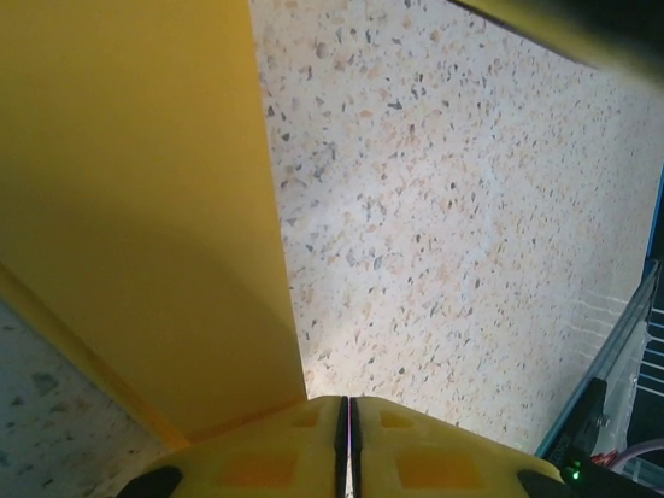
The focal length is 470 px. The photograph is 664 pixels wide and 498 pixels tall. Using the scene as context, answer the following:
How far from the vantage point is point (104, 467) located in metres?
0.08

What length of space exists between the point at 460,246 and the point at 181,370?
9.9 centimetres

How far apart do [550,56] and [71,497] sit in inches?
7.41

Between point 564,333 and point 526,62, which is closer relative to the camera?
point 526,62

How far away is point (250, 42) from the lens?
7.6 centimetres

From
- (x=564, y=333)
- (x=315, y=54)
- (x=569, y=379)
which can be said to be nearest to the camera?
(x=315, y=54)

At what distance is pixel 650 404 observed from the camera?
56.3 cm

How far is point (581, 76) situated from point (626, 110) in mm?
94

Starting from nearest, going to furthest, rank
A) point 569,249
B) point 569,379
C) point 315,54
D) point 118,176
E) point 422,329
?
point 118,176 < point 315,54 < point 422,329 < point 569,249 < point 569,379

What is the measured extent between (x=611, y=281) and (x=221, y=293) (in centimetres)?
34.4

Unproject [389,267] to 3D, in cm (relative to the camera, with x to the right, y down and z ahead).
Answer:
(1.5, 0.5, 12.3)

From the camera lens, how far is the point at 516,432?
0.797 feet

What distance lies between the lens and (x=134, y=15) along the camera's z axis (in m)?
0.06

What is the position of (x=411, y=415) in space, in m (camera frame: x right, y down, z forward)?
(0.013, 0.027, 0.077)

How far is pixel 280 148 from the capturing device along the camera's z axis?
0.287 ft

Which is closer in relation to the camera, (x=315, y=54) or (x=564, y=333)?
(x=315, y=54)

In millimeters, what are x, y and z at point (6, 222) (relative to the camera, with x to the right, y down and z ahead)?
(-40, -3, 58)

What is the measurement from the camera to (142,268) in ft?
0.23

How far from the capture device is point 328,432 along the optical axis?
72mm

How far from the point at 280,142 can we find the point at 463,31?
69 millimetres

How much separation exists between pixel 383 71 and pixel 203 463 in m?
0.09

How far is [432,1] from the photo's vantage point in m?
0.11
